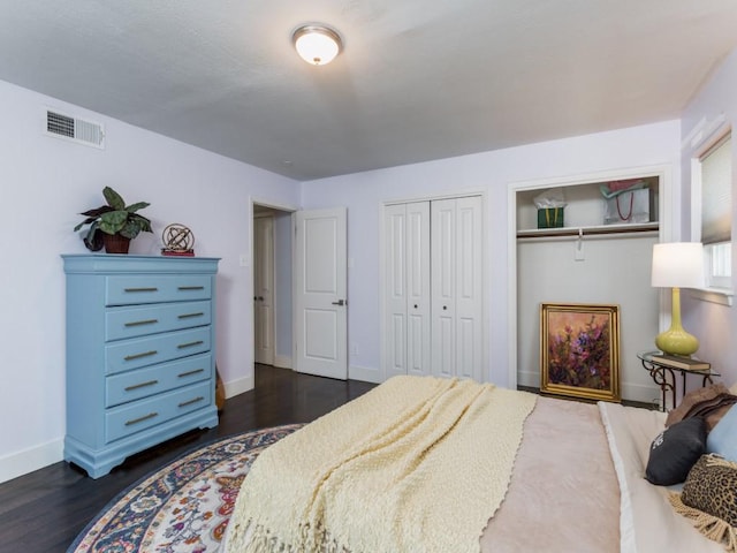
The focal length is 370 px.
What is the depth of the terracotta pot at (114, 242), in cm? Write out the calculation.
Edge pixels: (102, 241), (130, 241)
Actual size ≈ 19.5 cm
Apparent size = 130 - 102 = 28 px
Depth = focal length · actual size / apparent size = 370 · 19.5 / 28 = 257.7 cm
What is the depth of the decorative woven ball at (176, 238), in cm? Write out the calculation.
Edge pixels: (161, 237), (194, 237)
Actual size ≈ 28.1 cm
Apparent size = 194 - 161 = 33 px
Depth = focal length · actual size / apparent size = 370 · 28.1 / 33 = 315.1 cm
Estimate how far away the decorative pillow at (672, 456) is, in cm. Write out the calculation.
Edge pixels: (700, 417), (651, 483)
Actual size ≈ 26.5 cm
Apparent size = √((700 - 651)² + (483 - 417)²) = 82 px
Depth = focal length · actual size / apparent size = 370 · 26.5 / 82 = 119.6 cm
